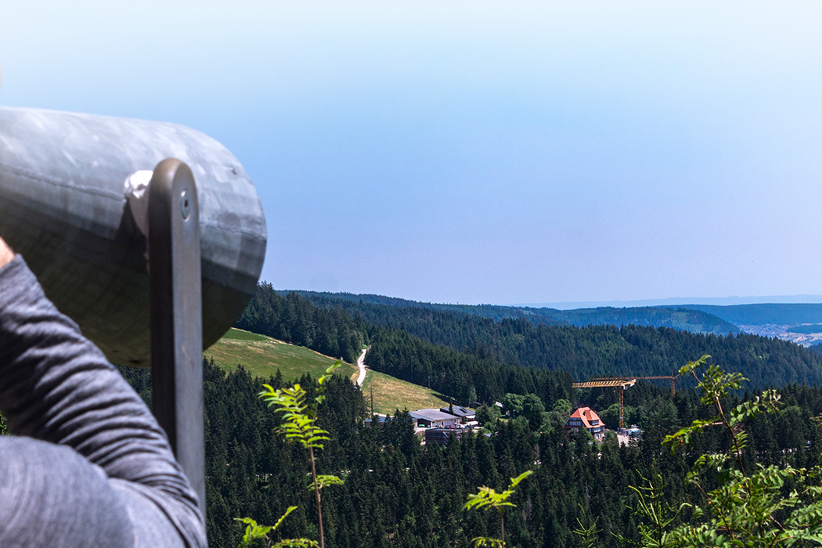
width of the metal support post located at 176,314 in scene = 0.05 m
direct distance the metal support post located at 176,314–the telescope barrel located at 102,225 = 0.12 m
